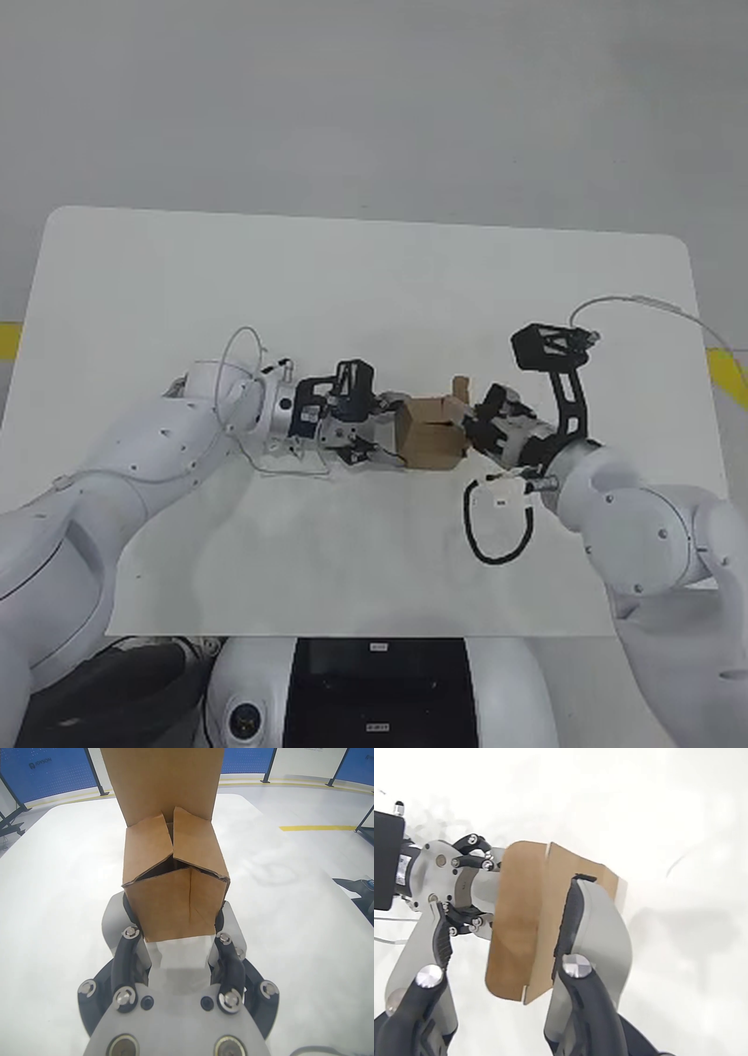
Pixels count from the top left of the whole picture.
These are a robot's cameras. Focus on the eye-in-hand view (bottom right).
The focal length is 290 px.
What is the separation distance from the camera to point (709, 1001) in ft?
0.865

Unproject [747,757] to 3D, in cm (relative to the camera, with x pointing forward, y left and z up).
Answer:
(25.2, -15.2, 11.9)

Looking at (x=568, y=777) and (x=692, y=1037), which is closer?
(x=692, y=1037)

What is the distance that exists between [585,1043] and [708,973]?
22.9 centimetres

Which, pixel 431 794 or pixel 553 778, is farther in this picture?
pixel 431 794

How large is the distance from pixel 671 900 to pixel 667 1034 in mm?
124

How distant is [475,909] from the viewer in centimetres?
28.2

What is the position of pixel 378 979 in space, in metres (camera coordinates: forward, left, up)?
(0.394, 0.283, -0.121)

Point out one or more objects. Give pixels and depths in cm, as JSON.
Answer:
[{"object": "carton", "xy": [523, 916], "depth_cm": 13.3}]

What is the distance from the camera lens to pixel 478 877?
0.271 m

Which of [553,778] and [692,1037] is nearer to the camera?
[692,1037]

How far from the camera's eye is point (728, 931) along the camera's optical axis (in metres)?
0.258

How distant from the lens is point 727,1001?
0.259 metres

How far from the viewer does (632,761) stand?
28.0cm

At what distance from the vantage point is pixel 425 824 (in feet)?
1.179

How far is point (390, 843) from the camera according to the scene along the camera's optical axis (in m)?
0.173

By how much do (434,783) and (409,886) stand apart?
0.559ft

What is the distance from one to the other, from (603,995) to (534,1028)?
267mm
